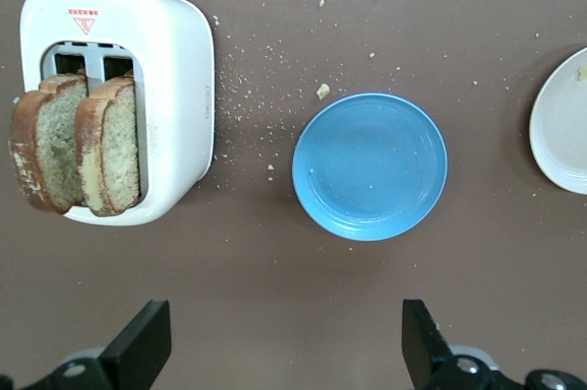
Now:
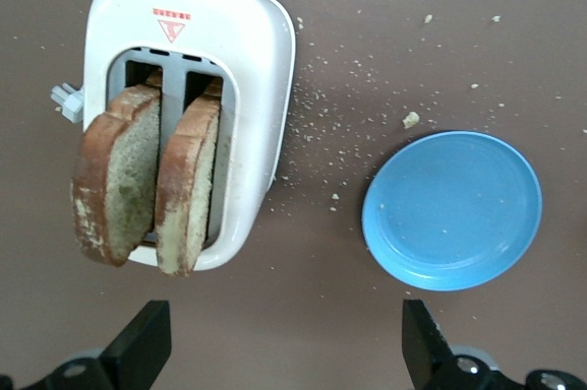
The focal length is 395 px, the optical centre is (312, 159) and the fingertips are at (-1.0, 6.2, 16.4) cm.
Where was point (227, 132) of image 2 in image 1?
[142, 102]
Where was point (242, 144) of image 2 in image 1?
[154, 110]
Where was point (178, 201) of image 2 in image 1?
[91, 144]
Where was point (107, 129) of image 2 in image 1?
[33, 98]
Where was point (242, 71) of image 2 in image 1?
[146, 51]
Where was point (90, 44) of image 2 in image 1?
[24, 43]
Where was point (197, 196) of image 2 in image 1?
[116, 149]
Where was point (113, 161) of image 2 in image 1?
[41, 123]
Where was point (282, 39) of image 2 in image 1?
[186, 27]
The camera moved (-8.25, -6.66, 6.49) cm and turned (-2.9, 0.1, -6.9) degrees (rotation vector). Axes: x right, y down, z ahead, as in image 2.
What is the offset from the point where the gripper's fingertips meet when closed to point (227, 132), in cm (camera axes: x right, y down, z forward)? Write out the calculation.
Match in image 1: (142, 102)
Lens distortion: small
Without the rotation = (142, 102) rotated by (2.9, -0.1, 6.9) degrees = (149, 61)
Disparity in x = 149 - 227 = -78 px
Pixels from centre = 149 - 312 = -163 px
Depth = (focal length · move right - pixels from centre · move ahead) / disparity = (395 · (-8.25) - (-163) · 6.49) / (-78) = (-3258.75 - (-1057.87)) / (-78) = -2200.88 / (-78) = 28.2 cm
Right of the camera = (x - centre x) · depth / focal length = (227 - 312) · 28.2 / 395 = -6.1 cm
Down from the camera = (y - centre y) · depth / focal length = (132 - 159) · 28.2 / 395 = -1.9 cm
Offset = (right, down, depth) - fingertips = (-6.1, -1.9, 28.2) - (-1.0, 6.2, 16.4) = (-5.1, -8.1, 11.8) cm
Between the fingers? no
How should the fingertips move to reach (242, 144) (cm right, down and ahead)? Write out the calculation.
Match in image 1: (154, 110)
Lens distortion: small
Without the rotation = (154, 110) rotated by (2.9, -0.1, 6.9) degrees = (160, 71)
Disparity in x = 160 - 242 = -82 px
Pixels from centre = 160 - 312 = -152 px
Depth = (focal length · move right - pixels from centre · move ahead) / disparity = (395 · (-8.25) - (-152) · 6.49) / (-82) = (-3258.75 - (-986.48)) / (-82) = -2272.27 / (-82) = 27.7 cm
Right of the camera = (x - centre x) · depth / focal length = (242 - 312) · 27.7 / 395 = -4.9 cm
Down from the camera = (y - centre y) · depth / focal length = (144 - 159) · 27.7 / 395 = -1.1 cm
Offset = (right, down, depth) - fingertips = (-4.9, -1.1, 27.7) - (-1.0, 6.2, 16.4) = (-3.9, -7.3, 11.3) cm
Between the fingers? no
